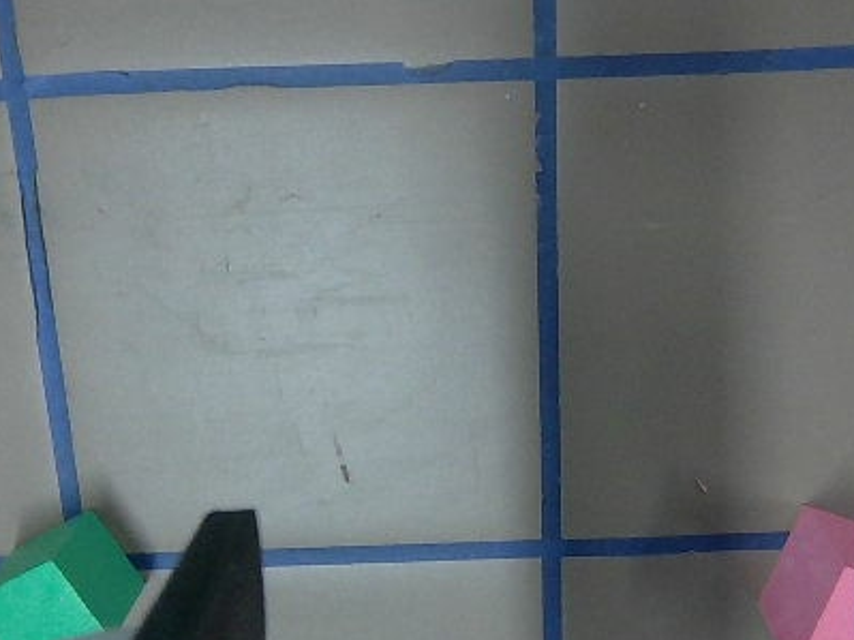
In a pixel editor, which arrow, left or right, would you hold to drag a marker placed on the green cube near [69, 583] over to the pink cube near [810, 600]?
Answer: right
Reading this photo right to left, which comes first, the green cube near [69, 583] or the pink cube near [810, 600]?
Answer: the pink cube
